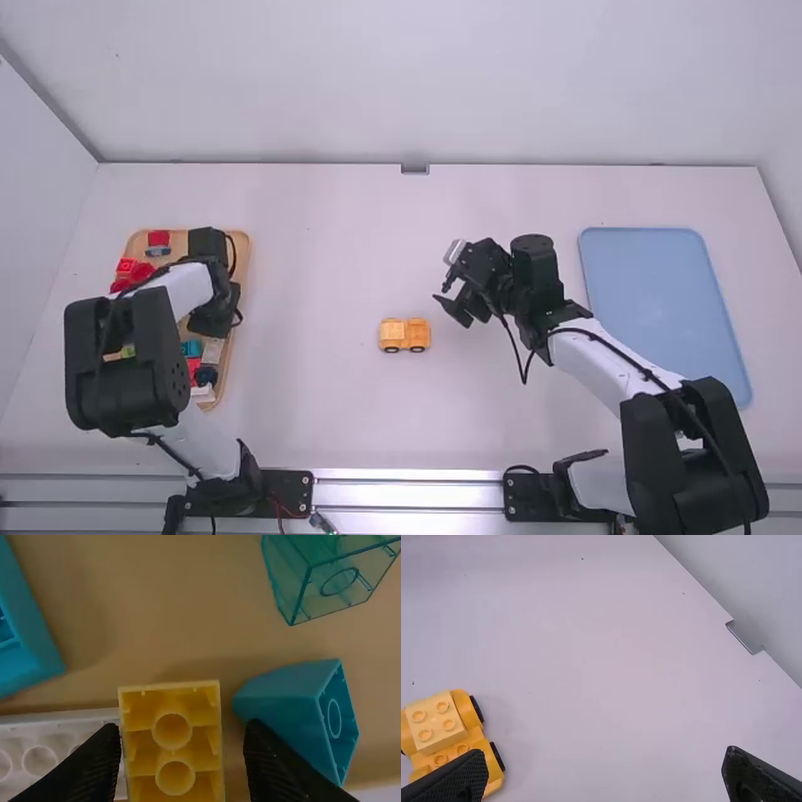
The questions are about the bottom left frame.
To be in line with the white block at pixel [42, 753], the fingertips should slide 0.053 m left.
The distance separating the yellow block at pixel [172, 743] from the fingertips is 0.016 m.
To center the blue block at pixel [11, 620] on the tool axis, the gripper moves 0.052 m left and 0.041 m up.
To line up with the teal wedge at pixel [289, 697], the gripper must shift right.
